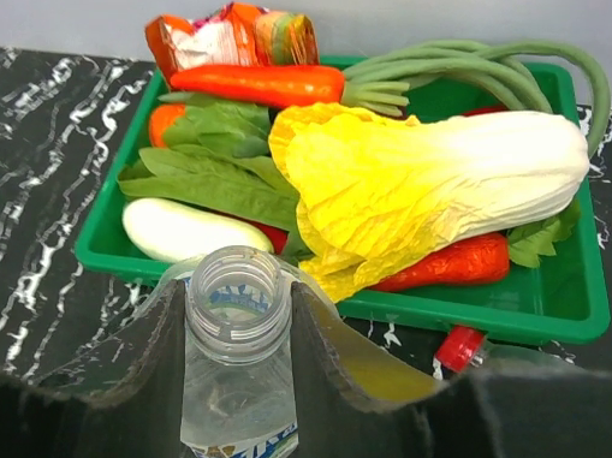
[INFO] length (the red cap): 1.2 inches
[INFO] distance from camera to the red cap: 12.1 inches
